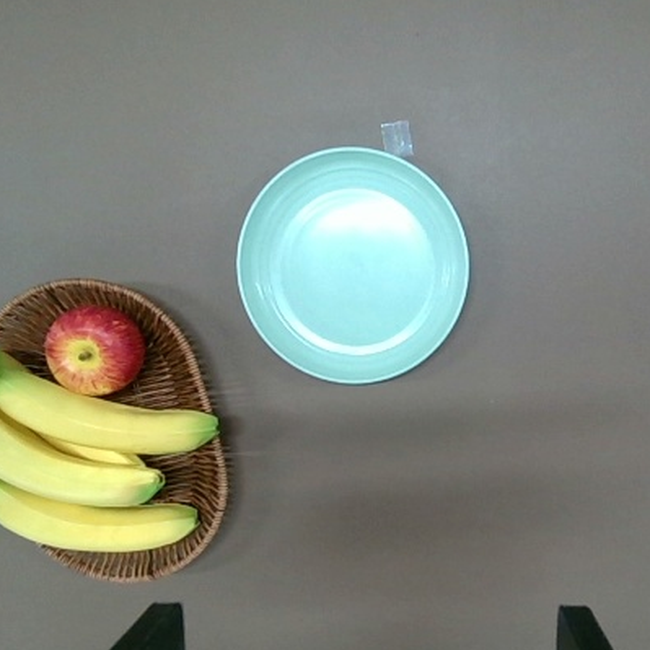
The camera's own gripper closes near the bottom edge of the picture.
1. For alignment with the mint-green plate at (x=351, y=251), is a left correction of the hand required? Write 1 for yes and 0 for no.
1
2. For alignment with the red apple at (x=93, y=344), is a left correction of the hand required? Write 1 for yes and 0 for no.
1
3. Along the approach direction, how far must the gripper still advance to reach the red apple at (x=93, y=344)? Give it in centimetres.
35.0
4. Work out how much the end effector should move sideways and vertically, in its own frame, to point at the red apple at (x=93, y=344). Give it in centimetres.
24.8 left and 6.1 up
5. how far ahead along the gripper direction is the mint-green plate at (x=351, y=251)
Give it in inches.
15.7
